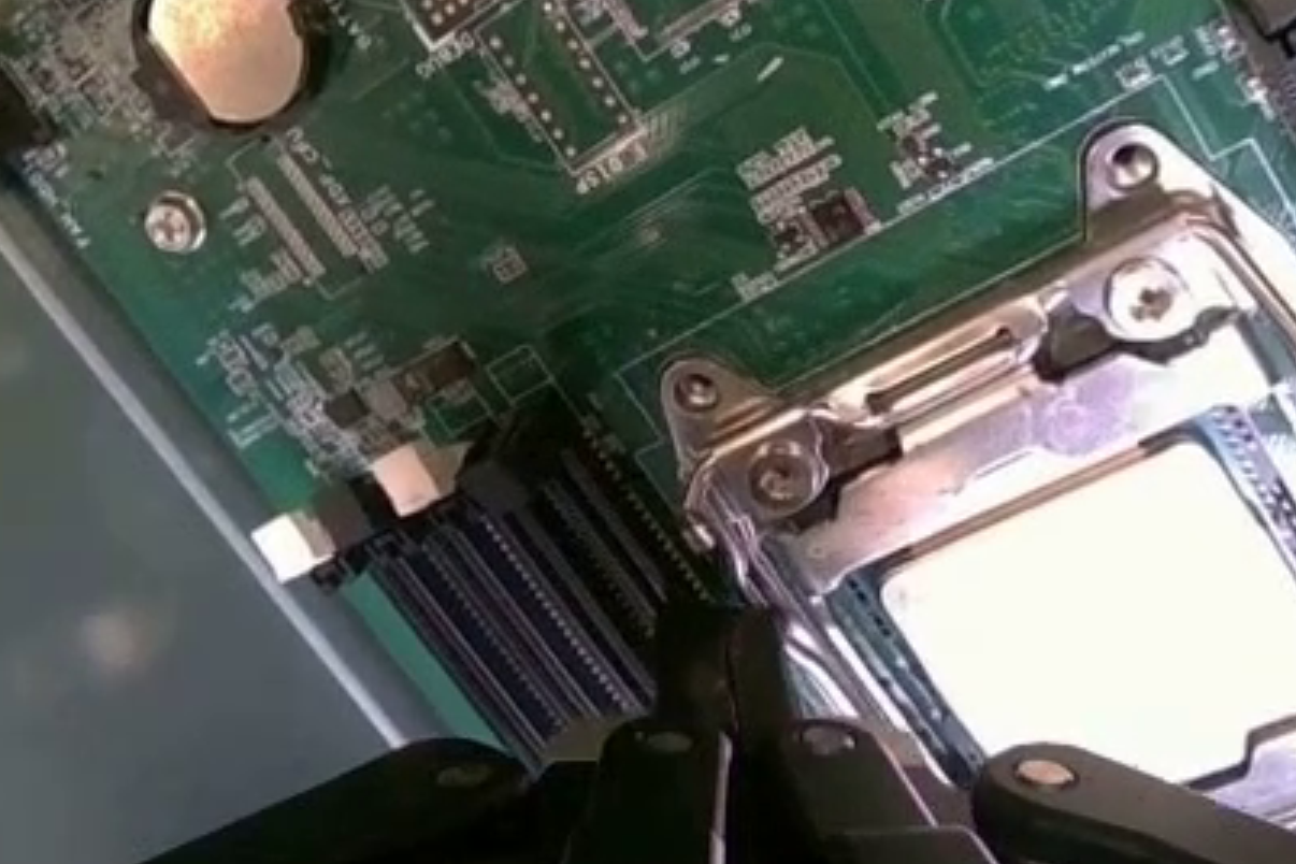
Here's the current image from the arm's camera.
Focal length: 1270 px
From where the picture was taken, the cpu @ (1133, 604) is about 0.145 m away.
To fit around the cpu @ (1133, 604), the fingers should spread 0.042 m.
